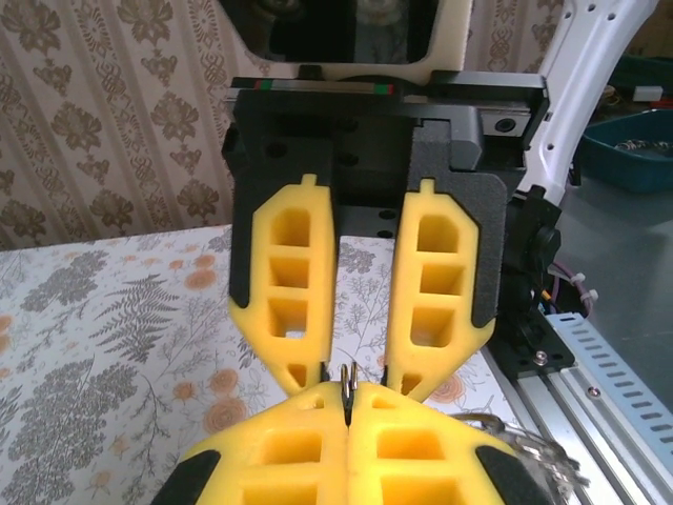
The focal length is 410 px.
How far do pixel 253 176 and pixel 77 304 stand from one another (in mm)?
511

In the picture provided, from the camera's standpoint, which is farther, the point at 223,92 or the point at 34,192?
the point at 34,192

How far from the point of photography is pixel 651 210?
60.8 cm

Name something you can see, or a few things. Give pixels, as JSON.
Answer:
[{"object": "blue bin", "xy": [636, 147]}, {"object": "thin silver keyring", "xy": [349, 377]}]

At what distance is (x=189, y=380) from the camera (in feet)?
1.333

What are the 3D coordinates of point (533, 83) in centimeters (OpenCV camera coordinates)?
(5.7, -5.0, 11.9)

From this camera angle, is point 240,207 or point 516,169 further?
point 516,169

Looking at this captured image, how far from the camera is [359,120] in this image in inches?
4.50

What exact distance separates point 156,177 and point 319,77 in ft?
1.961

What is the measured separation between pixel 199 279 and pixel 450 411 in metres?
0.350

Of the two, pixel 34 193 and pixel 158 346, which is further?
pixel 34 193

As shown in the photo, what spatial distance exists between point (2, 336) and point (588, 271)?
70.7 centimetres

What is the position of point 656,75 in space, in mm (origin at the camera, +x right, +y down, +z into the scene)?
(833, -468, 1067)

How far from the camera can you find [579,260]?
52.6 centimetres

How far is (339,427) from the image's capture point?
0.071 metres

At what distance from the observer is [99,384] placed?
0.408 metres

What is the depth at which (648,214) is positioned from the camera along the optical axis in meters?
0.604

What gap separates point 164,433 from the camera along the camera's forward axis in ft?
1.183
